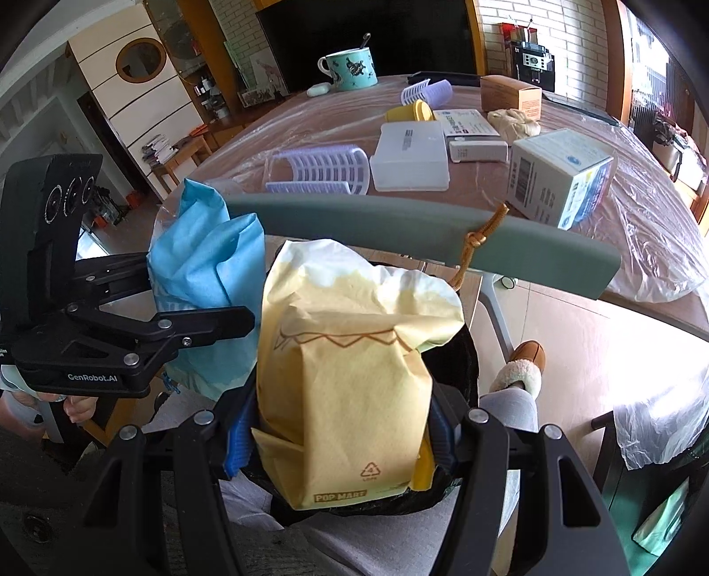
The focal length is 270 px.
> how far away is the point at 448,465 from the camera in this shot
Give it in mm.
65
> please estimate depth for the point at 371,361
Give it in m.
0.076
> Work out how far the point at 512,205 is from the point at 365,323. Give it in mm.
141
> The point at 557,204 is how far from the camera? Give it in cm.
10.8
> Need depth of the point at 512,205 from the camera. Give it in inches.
5.8
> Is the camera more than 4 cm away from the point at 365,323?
Yes
